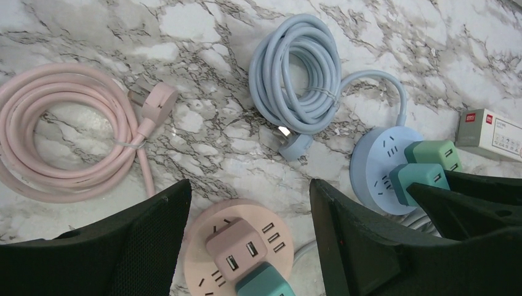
Check whether the pink plug sits less than 3 cm away from the jaw tips.
[A] Yes
[B] No
B

Side of the round pink hub with respect to the end effector: left or right?
[A] right
[B] left
B

would 10 cm of forward travel leave the gripper short of the small white box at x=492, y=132
[A] No
[B] Yes
B

For alignment with the small white box, what lateral step should the arm take?
[A] 33.3 cm left
[B] 33.3 cm right
B

How far does the hand need to go straight ahead to be even with the round pink hub (centimetres)?
1.3 cm

